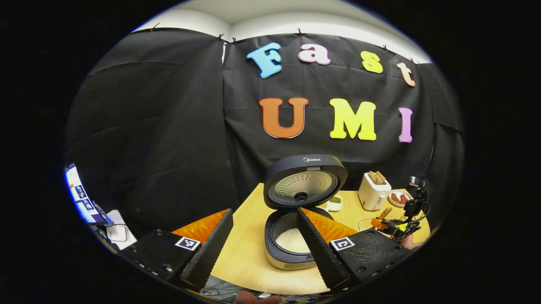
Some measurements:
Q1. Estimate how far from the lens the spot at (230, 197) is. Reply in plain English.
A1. Estimated at 37.4 inches.

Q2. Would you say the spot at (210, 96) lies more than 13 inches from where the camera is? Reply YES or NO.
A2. YES.

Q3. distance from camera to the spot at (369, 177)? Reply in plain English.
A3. 22.1 inches, roughly.

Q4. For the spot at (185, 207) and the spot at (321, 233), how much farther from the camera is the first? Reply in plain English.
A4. The spot at (185, 207) is 22.3 inches farther back.

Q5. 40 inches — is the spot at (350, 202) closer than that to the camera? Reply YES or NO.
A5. YES.

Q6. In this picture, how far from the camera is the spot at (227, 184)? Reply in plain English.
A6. Depth: 36.4 inches.

